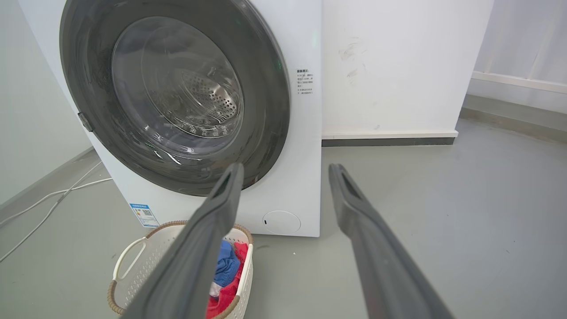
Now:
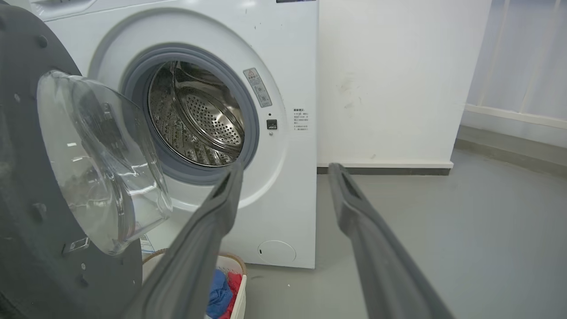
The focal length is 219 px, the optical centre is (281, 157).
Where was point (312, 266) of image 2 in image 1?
[317, 234]
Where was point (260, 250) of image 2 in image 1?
[265, 221]
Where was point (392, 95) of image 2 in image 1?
[397, 60]
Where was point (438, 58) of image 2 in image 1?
[447, 19]
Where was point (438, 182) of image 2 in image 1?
[442, 151]
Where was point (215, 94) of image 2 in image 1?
[212, 66]
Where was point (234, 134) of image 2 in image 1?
[232, 108]
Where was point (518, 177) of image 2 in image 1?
[523, 145]
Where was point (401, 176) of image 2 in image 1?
[405, 146]
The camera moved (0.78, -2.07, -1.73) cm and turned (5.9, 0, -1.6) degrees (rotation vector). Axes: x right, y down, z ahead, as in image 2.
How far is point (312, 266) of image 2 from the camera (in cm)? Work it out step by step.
Match in image 1: (317, 234)
Lens distortion: small
Without the rotation = (317, 234) rotated by (-5.9, 0, 1.6) degrees = (316, 261)
Shift in y = 261 − 266 = -5 px, too small to triangulate
Depth ≈ 65.8 cm
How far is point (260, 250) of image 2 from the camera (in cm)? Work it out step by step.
Match in image 1: (265, 221)
Lens distortion: small
Without the rotation = (265, 221) rotated by (-5.9, 0, 1.6) degrees = (262, 246)
Shift in y = 246 − 250 = -4 px, too small to triangulate
Depth ≈ 65.1 cm
